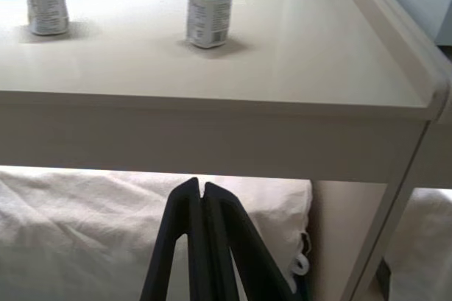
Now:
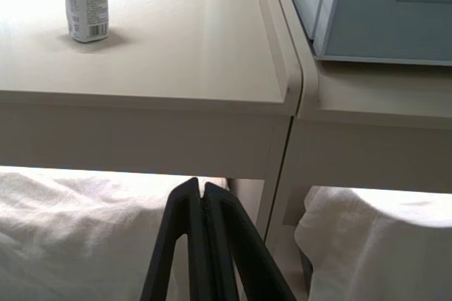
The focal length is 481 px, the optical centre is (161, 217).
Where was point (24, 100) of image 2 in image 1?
[166, 106]
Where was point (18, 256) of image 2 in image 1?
[105, 261]
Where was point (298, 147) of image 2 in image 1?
[430, 151]
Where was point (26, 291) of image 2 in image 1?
[112, 296]
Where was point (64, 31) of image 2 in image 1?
[182, 36]
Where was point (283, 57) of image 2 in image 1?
[421, 62]
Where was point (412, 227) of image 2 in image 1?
out of view
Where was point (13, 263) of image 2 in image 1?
[100, 268]
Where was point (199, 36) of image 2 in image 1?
[315, 41]
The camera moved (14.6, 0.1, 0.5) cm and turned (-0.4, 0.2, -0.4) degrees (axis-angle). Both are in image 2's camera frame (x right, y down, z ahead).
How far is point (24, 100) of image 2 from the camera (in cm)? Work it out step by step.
Match in image 1: (166, 106)
Lens distortion: small
Without the rotation = (166, 106) rotated by (0.4, -0.2, 0.4) degrees = (165, 102)
Parallax in x = 165 - 24 = 141 px
Pixels from centre = 165 - 161 = 4 px
Depth = (focal length · move right - pixels from centre · move ahead) / parallax = (481 · 14.6 - 4 · 0.5) / 141 = (7022.6 - 2) / 141 = 7020.6 / 141 = 49.8 cm
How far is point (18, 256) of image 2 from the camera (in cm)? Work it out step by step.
Match in image 1: (105, 261)
Lens distortion: small
Without the rotation = (105, 261) rotated by (0.4, -0.2, 0.4) degrees = (103, 257)
Parallax in x = 103 - 18 = 85 px
Pixels from centre = 103 - 161 = -58 px
Depth = (focal length · move right - pixels from centre · move ahead) / parallax = (481 · 14.6 - (-58) · 0.5) / 85 = (7022.6 - (-29)) / 85 = 7051.6 / 85 = 83.0 cm
